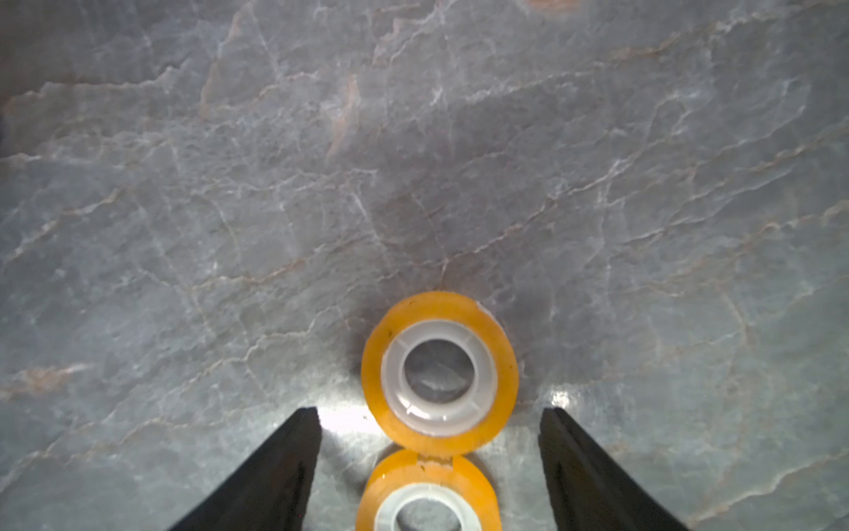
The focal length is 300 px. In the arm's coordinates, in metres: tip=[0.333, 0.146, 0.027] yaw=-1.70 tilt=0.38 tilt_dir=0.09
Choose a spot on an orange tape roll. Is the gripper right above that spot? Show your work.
Orange tape roll: at (443, 430)
Where the gripper would land: (431, 399)
Offset right in the picture: about 0.005 m
Offset up in the picture: about -0.008 m
Picture right, in the arm's axes = (cos(yaw), sin(yaw)) = (cos(-1.70), sin(-1.70)) = (-0.129, -0.992)
Picture up, in the arm's axes = (-sin(yaw), cos(yaw)) = (0.992, -0.129)
Move = offset right * picture right + offset up * picture up = 0.005 * (-0.129, -0.992) + (-0.008) * (0.992, -0.129) = (-0.009, -0.004) m
Target = tip + move = (0.333, 0.146) + (-0.009, -0.004) = (0.324, 0.142) m
Length of the move = sqrt((-0.009)^2 + (-0.004)^2) = 0.010 m
Lined up (within 0.02 m)? 0.010 < 0.02, so yes
